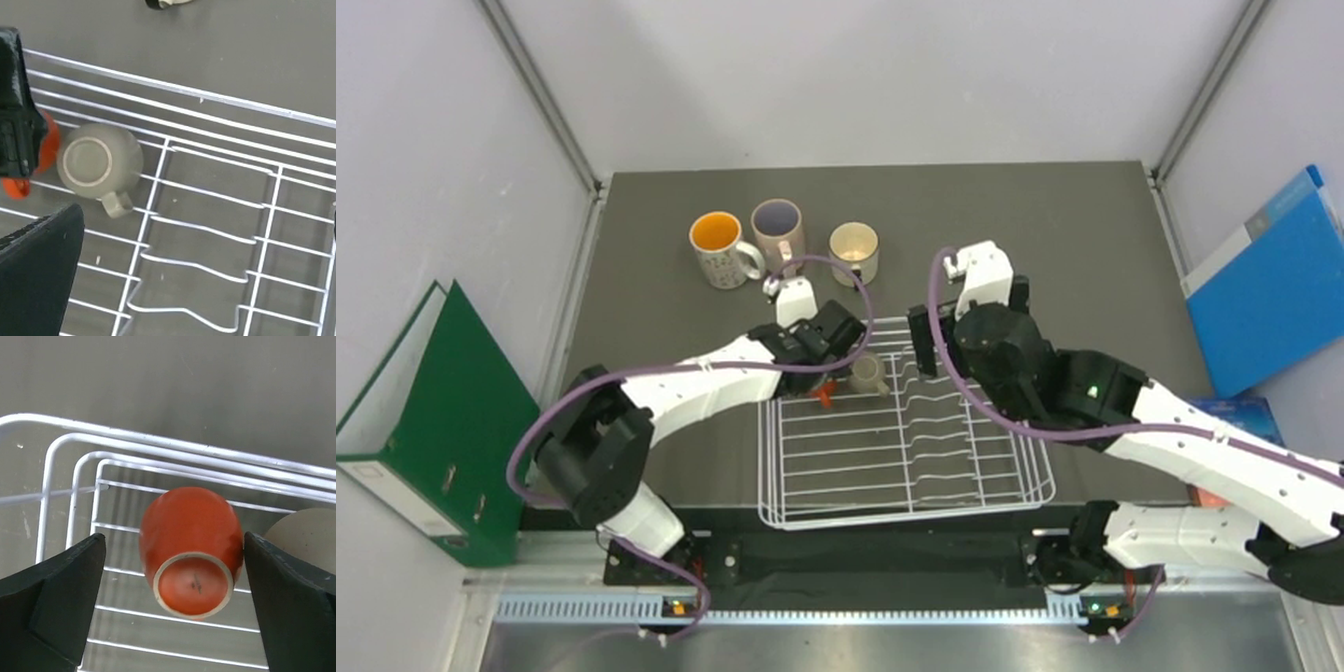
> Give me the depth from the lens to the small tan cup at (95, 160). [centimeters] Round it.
34 centimeters.
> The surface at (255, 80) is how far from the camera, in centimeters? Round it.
43 centimeters.
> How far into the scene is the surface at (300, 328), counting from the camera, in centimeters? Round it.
37 centimeters.
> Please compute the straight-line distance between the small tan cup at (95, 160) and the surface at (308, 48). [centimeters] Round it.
26 centimeters.
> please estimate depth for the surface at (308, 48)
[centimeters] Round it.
44 centimeters.
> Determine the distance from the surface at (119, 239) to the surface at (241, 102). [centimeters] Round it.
18 centimeters.
